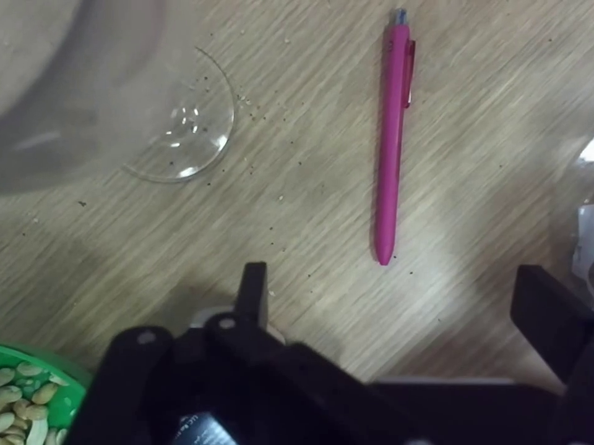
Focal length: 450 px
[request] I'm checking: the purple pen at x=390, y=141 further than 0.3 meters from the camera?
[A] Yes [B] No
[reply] [B]
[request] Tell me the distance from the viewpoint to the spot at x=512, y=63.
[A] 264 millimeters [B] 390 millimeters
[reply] [A]
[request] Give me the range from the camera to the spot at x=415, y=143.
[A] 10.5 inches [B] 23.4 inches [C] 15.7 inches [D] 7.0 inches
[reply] [A]
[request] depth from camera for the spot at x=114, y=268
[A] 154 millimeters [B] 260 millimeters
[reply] [B]
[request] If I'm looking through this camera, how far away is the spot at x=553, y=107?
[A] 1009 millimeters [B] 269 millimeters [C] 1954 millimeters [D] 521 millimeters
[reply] [B]
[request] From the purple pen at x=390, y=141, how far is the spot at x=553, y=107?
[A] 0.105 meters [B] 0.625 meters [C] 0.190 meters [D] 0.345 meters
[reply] [A]
